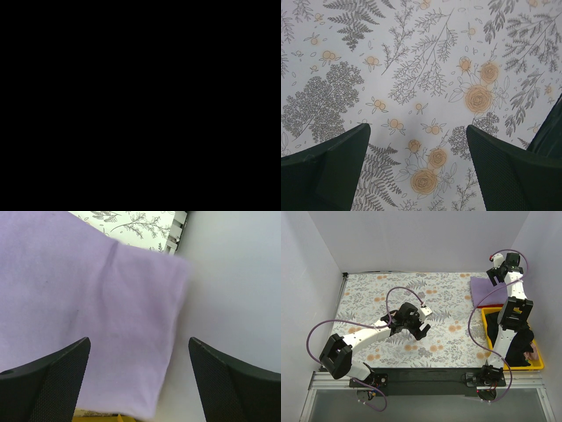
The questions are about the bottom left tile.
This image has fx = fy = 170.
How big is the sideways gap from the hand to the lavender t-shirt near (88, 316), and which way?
left 71 mm

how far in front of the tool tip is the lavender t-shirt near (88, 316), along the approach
73 mm

